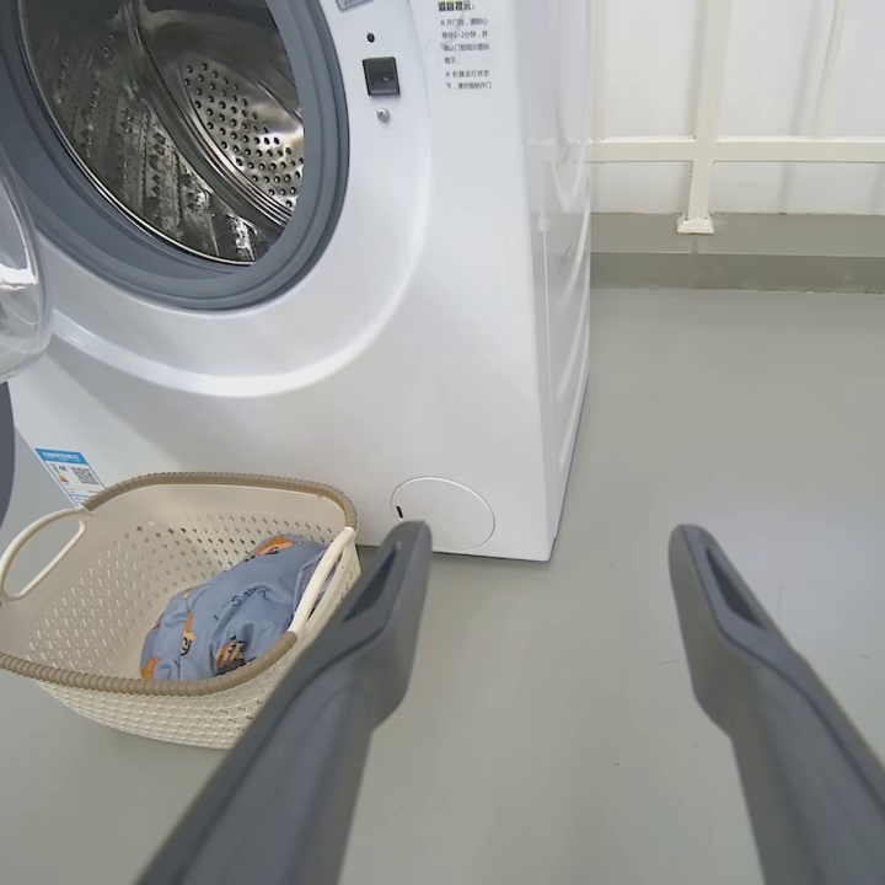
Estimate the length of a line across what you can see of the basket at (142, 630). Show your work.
Real size: about 22.6 cm
Endpoints: (93, 718), (231, 474)
Size in pixels = sqrt((231 - 93)^2 + (718 - 474)^2) = 280 px
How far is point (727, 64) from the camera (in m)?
1.06
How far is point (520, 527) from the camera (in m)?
0.59
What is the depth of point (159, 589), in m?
0.62
